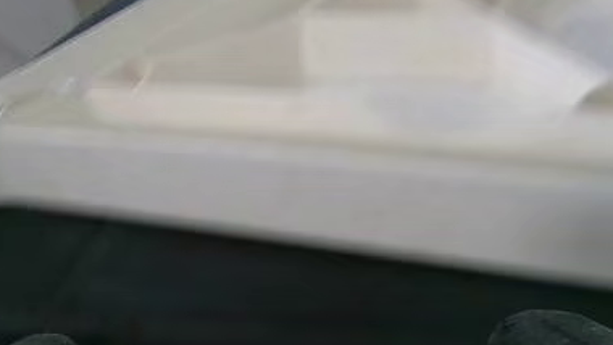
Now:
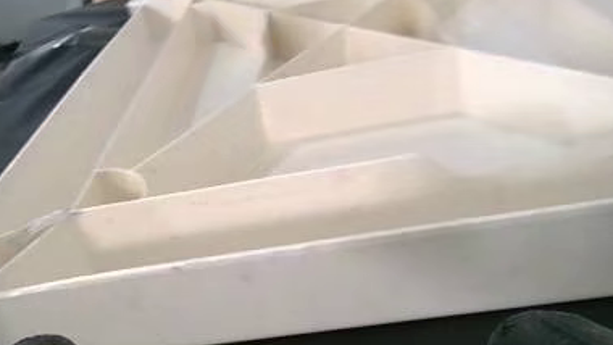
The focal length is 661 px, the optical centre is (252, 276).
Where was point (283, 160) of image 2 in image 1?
[303, 84]
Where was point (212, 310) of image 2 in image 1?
[137, 181]
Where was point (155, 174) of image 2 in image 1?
[168, 71]
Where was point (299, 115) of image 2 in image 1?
[330, 51]
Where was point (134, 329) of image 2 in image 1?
[81, 182]
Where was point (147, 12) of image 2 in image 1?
out of view
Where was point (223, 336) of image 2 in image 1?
[144, 205]
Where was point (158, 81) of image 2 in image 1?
out of view
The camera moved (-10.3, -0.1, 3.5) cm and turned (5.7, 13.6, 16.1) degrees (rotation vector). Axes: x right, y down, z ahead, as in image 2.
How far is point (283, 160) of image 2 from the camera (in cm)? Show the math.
Same point in image 1: (303, 84)
Lens distortion: small
With the camera's turn undone = (303, 84) rotated by (-5.7, -13.6, -16.1) degrees = (101, 166)
Shift in x = 101 - 283 = -182 px
Pixels from centre = 101 - 252 = -151 px
Depth = (focal length * move right - pixels from centre * move ahead) / shift = (661 * (-10.3) - (-151) * 3.5) / (-182) = (-6808.3 - (-528.5)) / (-182) = -6279.8 / (-182) = 34.5 cm
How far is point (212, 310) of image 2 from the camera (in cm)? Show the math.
Same point in image 1: (137, 181)
Lens distortion: small
With the camera's turn undone = (137, 181) rotated by (-5.7, -13.6, -16.1) degrees = (-46, 303)
Shift in x = -46 - 212 = -258 px
Pixels from centre = -46 - 252 = -298 px
Depth = (focal length * move right - pixels from centre * move ahead) / shift = (661 * (-10.3) - (-298) * 3.5) / (-258) = (-6808.3 - (-1043)) / (-258) = -5765.3 / (-258) = 22.3 cm
